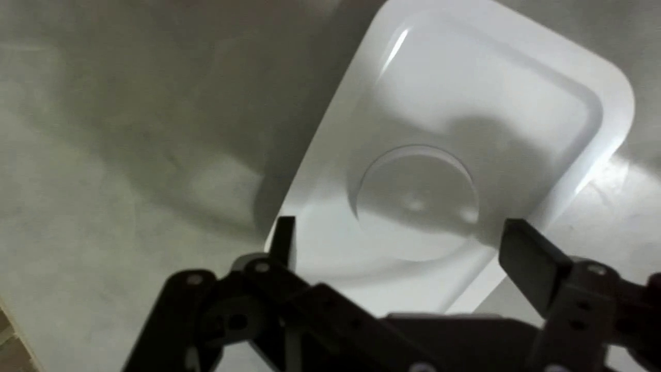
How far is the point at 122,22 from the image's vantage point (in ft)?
0.647

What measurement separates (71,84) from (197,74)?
8.1 cm

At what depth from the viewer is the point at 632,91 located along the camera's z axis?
16.4 centimetres

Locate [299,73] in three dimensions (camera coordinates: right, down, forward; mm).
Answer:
(-16, -58, 190)

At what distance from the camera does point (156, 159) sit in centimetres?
22.7

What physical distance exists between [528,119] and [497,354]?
5.03 inches

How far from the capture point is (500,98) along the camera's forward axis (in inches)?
6.89

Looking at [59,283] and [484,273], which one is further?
[59,283]

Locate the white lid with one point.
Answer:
(454, 129)

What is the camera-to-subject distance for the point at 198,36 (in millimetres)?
192

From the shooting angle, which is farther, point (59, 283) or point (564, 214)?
point (59, 283)

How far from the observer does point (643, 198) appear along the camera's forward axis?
0.591ft

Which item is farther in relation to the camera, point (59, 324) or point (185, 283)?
point (59, 324)

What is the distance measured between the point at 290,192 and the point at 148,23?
4.49 inches

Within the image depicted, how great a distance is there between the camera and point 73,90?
0.721 ft

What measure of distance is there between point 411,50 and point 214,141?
0.384 feet

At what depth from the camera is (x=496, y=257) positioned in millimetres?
207

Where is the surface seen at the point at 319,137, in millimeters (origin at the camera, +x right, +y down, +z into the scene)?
(-6, -27, 200)
